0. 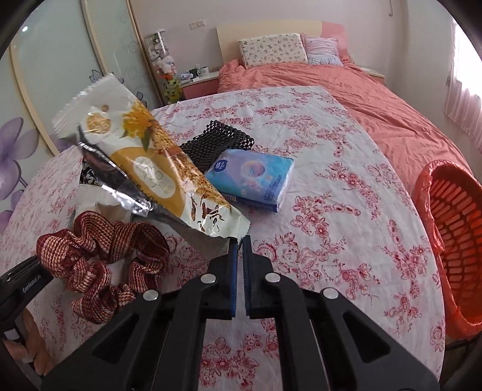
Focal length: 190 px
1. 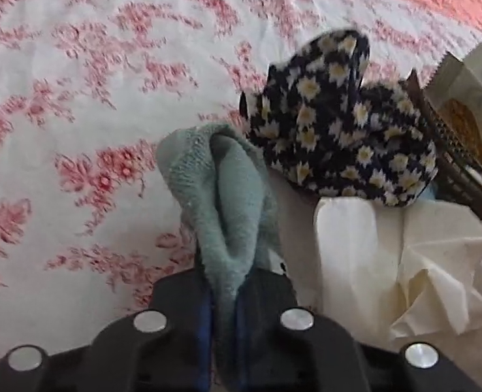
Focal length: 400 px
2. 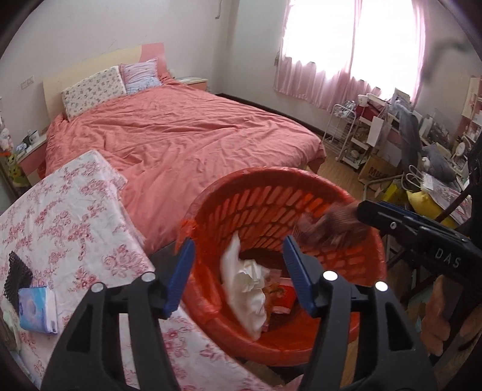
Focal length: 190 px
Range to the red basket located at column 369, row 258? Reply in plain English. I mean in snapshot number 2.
About 8.4 inches from the camera.

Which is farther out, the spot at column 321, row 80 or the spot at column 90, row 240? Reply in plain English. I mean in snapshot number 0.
The spot at column 321, row 80 is deeper.

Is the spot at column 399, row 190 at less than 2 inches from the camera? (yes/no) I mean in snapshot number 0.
No

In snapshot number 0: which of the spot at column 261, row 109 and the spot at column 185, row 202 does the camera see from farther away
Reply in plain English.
The spot at column 261, row 109 is further away.

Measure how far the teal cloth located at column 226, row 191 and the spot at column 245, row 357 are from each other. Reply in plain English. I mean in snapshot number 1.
About 2.1 inches, straight-line.

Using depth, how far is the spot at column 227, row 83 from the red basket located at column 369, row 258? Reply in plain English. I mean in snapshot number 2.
It comes to 122.7 inches.

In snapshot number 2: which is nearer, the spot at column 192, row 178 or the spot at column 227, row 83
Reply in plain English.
It looks like the spot at column 192, row 178 is nearer.

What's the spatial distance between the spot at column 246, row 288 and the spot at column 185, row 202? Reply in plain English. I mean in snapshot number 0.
I get 1.9 inches.

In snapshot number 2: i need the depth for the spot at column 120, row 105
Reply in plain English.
The depth is 47.8 inches.

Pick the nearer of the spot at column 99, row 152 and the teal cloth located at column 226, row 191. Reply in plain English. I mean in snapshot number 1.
The teal cloth located at column 226, row 191 is closer to the camera.

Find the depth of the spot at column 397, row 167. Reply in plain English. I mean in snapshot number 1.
Maybe 6.0 inches.

